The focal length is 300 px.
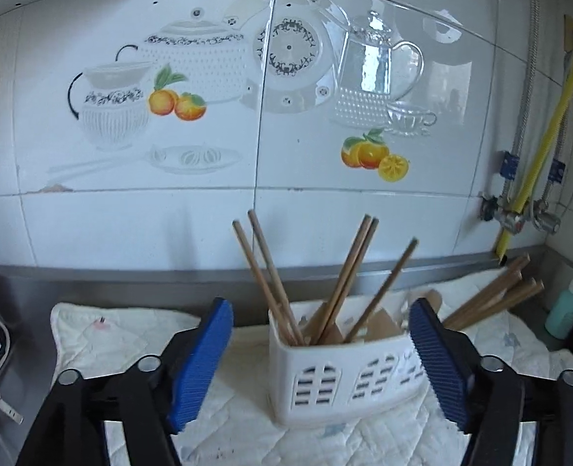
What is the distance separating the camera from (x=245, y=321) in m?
0.398

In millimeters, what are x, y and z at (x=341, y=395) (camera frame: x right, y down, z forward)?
(53, 168, 279)

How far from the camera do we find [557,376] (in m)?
0.303

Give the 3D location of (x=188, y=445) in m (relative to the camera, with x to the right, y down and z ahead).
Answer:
(-0.114, 0.229, 0.259)

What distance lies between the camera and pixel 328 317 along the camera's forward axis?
0.958ft

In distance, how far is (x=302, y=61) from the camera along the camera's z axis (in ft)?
0.971

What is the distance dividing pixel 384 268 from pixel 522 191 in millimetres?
301

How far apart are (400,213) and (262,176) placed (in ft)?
0.662

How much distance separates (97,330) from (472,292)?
0.601 meters

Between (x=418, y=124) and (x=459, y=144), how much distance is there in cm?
8.3

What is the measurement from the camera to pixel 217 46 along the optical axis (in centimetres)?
27.2

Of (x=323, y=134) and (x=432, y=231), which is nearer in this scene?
(x=323, y=134)

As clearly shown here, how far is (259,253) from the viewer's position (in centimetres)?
39.0

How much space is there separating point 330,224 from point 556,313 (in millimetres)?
503

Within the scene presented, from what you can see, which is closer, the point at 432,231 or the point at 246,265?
the point at 246,265

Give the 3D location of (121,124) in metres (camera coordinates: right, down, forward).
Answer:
(-0.187, -0.117, 0.287)

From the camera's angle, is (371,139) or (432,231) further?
(432,231)

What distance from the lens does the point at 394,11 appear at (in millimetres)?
280

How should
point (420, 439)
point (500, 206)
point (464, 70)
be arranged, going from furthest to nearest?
1. point (500, 206)
2. point (464, 70)
3. point (420, 439)

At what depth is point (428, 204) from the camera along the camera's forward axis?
410 mm

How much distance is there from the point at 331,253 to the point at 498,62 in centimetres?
39.7

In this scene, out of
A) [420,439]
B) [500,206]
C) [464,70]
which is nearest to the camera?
[420,439]

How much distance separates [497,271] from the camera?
460 mm
